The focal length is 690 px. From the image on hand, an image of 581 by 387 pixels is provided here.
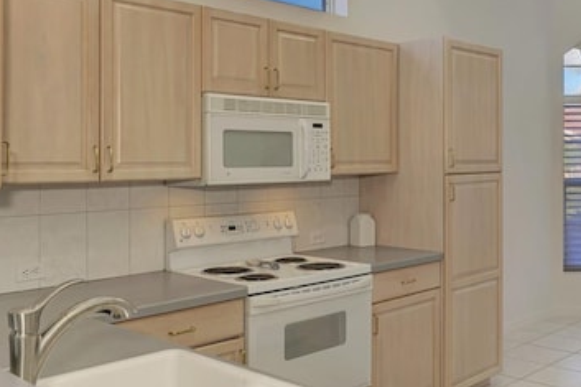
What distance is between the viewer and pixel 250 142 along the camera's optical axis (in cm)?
326

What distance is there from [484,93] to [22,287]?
8.98 ft

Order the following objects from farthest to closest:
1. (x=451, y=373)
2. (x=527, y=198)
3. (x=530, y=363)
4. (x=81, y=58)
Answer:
(x=527, y=198) > (x=530, y=363) > (x=451, y=373) > (x=81, y=58)

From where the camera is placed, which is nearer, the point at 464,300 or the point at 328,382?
the point at 328,382

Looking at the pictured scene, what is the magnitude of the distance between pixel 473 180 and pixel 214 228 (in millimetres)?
1576

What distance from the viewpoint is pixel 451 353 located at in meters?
3.93

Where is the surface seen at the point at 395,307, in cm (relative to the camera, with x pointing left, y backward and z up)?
(-56, -364, -60)

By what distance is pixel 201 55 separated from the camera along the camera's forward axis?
10.1 feet

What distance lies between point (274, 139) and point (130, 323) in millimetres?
1177

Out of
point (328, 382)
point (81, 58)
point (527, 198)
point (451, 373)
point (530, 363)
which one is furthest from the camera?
point (527, 198)

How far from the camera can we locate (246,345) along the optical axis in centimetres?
295

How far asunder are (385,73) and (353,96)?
311 millimetres

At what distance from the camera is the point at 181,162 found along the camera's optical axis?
3.03 meters

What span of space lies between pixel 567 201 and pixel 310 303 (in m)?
3.96

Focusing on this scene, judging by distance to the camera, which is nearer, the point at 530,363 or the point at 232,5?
the point at 232,5

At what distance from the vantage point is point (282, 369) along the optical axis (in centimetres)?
309

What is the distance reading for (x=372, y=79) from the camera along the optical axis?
152 inches

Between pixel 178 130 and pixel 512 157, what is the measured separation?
3495 millimetres

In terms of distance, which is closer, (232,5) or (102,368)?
(102,368)

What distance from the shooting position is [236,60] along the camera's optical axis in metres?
3.20

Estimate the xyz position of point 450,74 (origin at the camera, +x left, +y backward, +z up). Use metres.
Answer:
(-0.91, -3.82, 0.68)

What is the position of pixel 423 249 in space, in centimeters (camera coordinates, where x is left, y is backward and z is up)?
(-77, -390, -32)

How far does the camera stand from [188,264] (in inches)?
133
